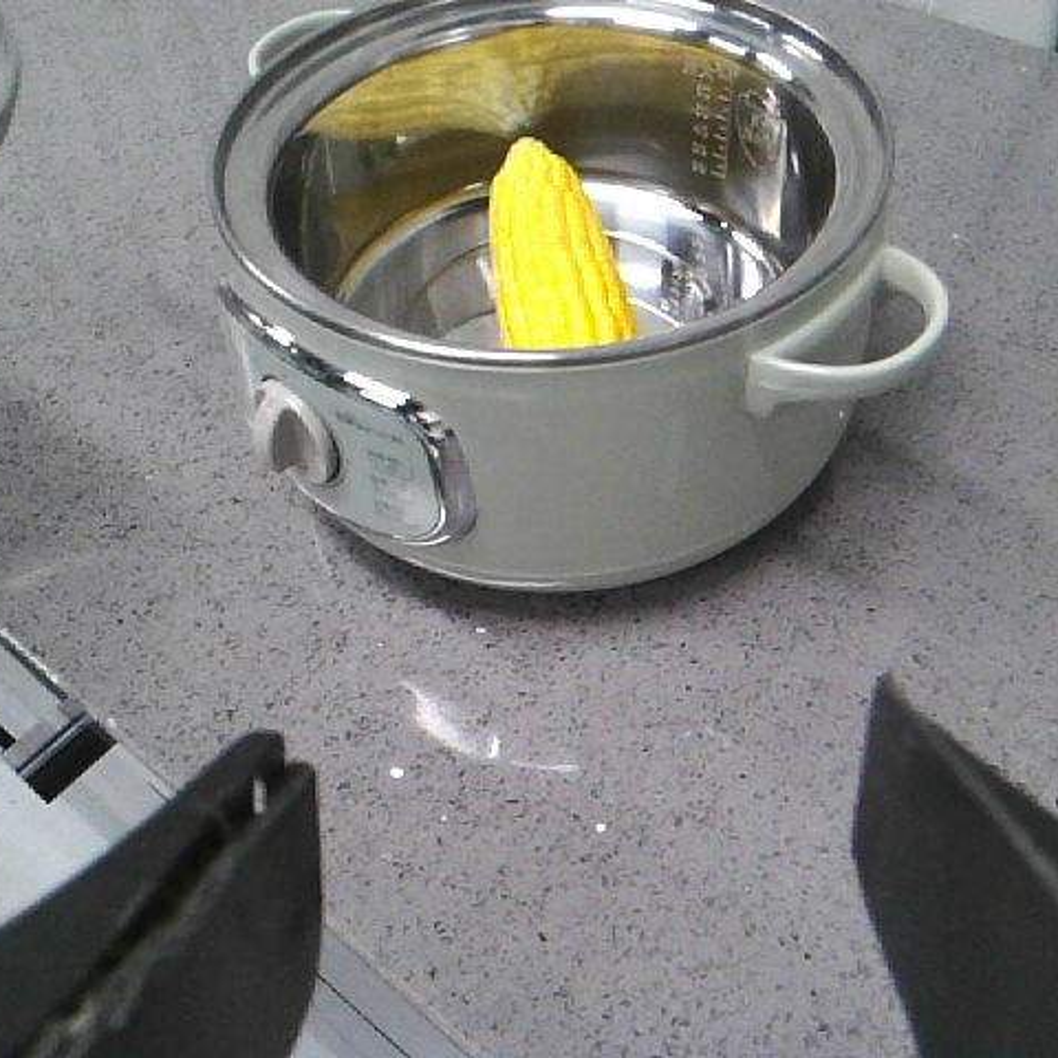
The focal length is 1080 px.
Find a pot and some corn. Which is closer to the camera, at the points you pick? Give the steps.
Pot: at (726, 142), depth ≈ 45.5 cm
Corn: at (563, 298), depth ≈ 39.4 cm
Compare the depths: 39.4 < 45.5
Closer to the camera: corn
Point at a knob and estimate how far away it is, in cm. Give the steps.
Position in the image: (294, 441)
Edge pixels: (254, 400), (332, 478)
Span in the image = √((332 − 254)² + (478 − 400)²) = 110 px
True span ≈ 3.8 cm
Depth = focal length × true span / span in the image = 1080 × 3.8 / 110 = 37.3 cm
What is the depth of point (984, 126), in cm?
61.5
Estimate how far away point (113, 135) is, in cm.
64.2
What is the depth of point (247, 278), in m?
0.352
